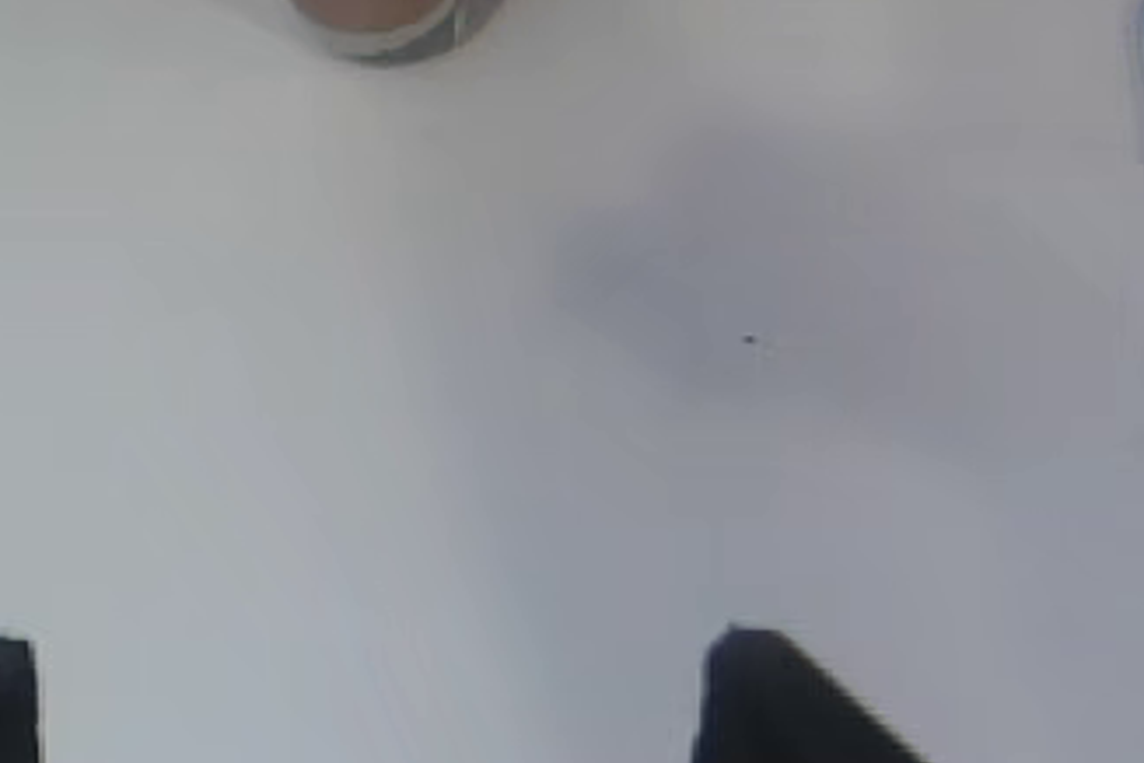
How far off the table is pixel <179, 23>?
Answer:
0.0 centimetres
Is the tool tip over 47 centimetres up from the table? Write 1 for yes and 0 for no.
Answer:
0
